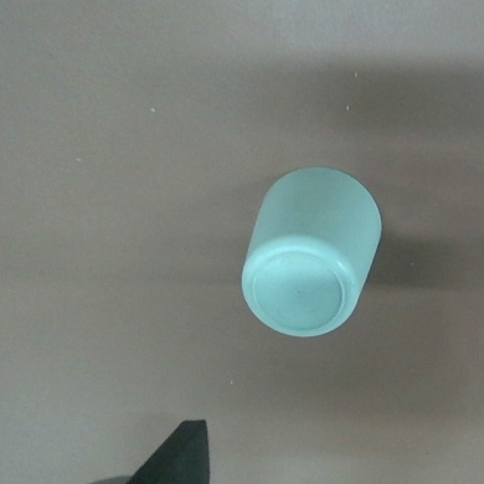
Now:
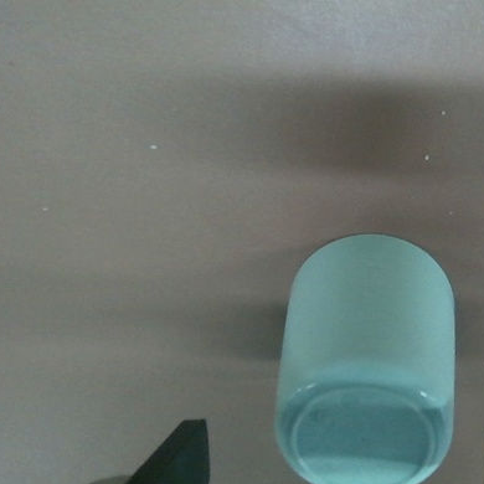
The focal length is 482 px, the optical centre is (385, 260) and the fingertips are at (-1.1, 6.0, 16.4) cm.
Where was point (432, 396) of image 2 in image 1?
[346, 266]
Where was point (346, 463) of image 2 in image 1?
[290, 309]
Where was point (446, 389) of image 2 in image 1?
[359, 264]
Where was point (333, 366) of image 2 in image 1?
[277, 240]
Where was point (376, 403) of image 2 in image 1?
[307, 267]
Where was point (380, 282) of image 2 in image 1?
[318, 194]
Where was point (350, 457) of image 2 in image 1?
[292, 304]
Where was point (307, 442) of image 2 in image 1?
[262, 293]
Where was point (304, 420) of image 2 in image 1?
[259, 278]
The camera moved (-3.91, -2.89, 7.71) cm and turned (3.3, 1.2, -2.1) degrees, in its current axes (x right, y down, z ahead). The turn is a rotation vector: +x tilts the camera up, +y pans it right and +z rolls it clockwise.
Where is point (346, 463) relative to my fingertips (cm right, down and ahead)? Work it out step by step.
In image 1: (290, 309)
Lens distortion: small
Corrected for the turn = (290, 309) rotated by (-3.3, -1.2, 2.1) degrees = (276, 334)
Parallax in y = 334 − 463 = -129 px
Pixels from centre = 334 − 260 = 74 px
Depth = (focal length × move down − pixels from centre × move ahead) / parallax = (482 × (-2.89) − 74 × 7.71) / (-129) = (-1392.98 − 570.54) / (-129) = -1963.52 / (-129) = 15.2 cm
Right of the camera = (x − centre x) × depth / focal length = (346 − 385) × 15.2 / 482 = -1.2 cm
Down from the camera = (y − centre y) × depth / focal length = (463 − 260) × 15.2 / 482 = 6.4 cm
From the fingertips = (right, down, depth) − fingertips = (-1.2, 6.4, 15.2) − (-1.1, 6.0, 16.4) = (-0.1, 0.4, -1.2) cm
Would the fingertips close on that exact spot? yes
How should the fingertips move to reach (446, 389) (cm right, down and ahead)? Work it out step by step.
In image 1: (359, 264)
Lens distortion: small
Corrected for the turn = (359, 264) rotated by (-3.3, -1.2, 2.1) degrees = (348, 291)
Parallax in x = 348 − 446 = -98 px
Pixels from centre = 348 − 385 = -37 px
Depth = (focal length × move right − pixels from centre × move ahead) / parallax = (482 × (-3.91) − (-37) × 7.71) / (-98) = (-1884.62 − (-285.27)) / (-98) = -1599.35 / (-98) = 16.3 cm
Right of the camera = (x − centre x) × depth / focal length = (446 − 385) × 16.3 / 482 = 2.1 cm
Down from the camera = (y − centre y) × depth / focal length = (389 − 260) × 16.3 / 482 = 4.4 cm
From the fingertips = (right, down, depth) − fingertips = (2.1, 4.4, 16.3) − (-1.1, 6.0, 16.4) = (3.2, -1.6, -0.1) cm
Would the fingertips close on that exact spot? maybe
